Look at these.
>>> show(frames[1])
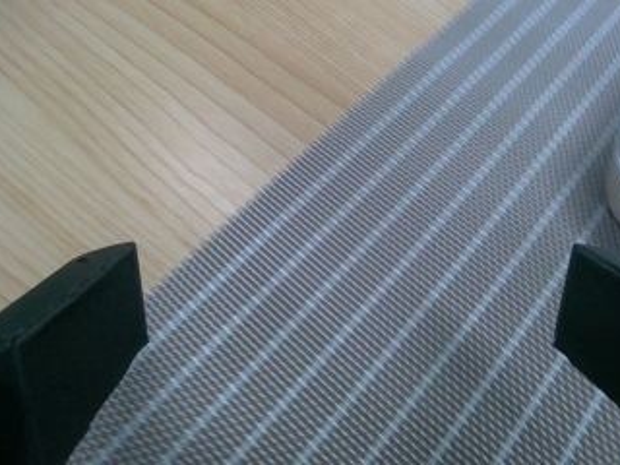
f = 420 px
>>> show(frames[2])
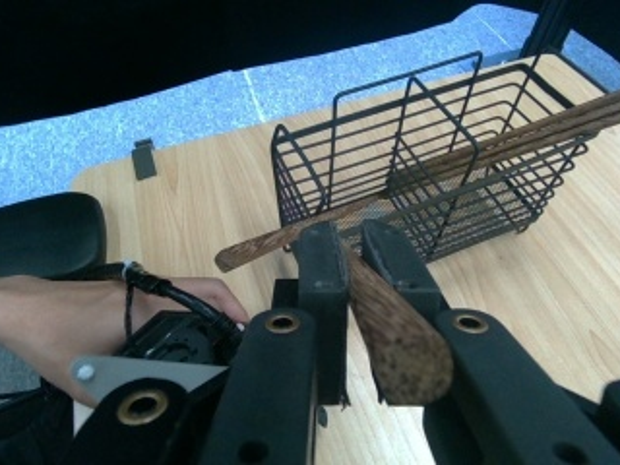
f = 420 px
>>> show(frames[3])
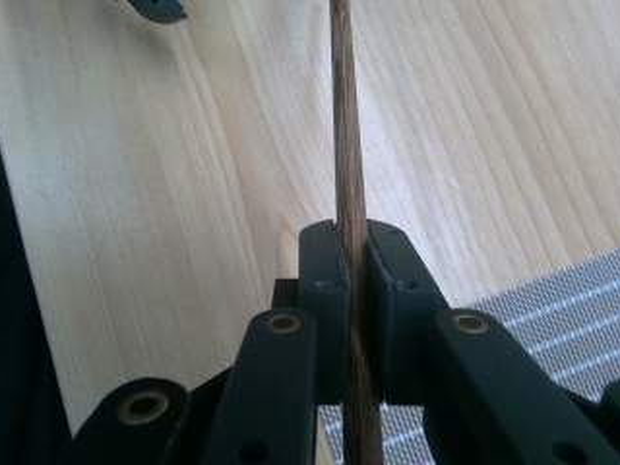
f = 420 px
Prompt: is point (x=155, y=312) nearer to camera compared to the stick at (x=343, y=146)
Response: nope

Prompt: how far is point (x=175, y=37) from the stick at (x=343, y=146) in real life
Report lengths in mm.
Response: Measured in 3D, the distance from the stick at (x=343, y=146) to point (x=175, y=37) is 113 millimeters.

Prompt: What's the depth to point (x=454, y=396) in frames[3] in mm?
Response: Point (x=454, y=396) in frames[3] has a depth from the camera of 61 millimeters.

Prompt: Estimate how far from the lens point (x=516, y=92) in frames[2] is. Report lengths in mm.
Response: Measured from the camera, point (x=516, y=92) in frames[2] is 500 millimeters away.

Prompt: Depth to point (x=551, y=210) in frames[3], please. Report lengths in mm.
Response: Relative to the camera, point (x=551, y=210) in frames[3] sits at a depth of 179 millimeters.

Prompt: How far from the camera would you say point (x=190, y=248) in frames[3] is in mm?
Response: The range from the camera to point (x=190, y=248) in frames[3] is 169 millimeters.

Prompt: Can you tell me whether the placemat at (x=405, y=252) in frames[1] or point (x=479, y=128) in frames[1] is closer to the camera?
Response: Of the two, the placemat at (x=405, y=252) in frames[1] and point (x=479, y=128) in frames[1], the one nearest the camera is the placemat at (x=405, y=252) in frames[1].

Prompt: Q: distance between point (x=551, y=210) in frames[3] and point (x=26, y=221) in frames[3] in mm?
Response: Taking depth into account, point (x=551, y=210) in frames[3] and point (x=26, y=221) in frames[3] are 217 millimeters apart.

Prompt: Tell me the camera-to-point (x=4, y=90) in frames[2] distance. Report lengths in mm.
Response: The range from the camera to point (x=4, y=90) in frames[2] is 1094 millimeters.

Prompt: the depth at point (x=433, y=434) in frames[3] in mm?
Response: Point (x=433, y=434) in frames[3] has a depth from the camera of 72 millimeters.

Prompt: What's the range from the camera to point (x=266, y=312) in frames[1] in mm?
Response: Measured from the camera, point (x=266, y=312) in frames[1] is 123 millimeters away.

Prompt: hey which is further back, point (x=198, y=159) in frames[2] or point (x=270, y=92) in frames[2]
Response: Out of point (x=198, y=159) in frames[2] and point (x=270, y=92) in frames[2], the one further from the camera is point (x=270, y=92) in frames[2].

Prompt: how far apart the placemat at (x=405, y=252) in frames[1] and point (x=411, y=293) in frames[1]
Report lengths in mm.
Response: The estimated distance from point (x=411, y=293) in frames[1] to the placemat at (x=405, y=252) in frames[1] is 13 millimeters.

